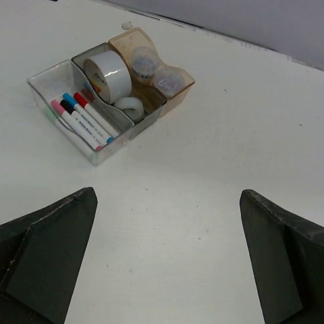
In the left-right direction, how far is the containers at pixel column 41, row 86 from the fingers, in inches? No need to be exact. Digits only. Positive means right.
-8
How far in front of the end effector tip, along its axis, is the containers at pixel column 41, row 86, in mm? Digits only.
283
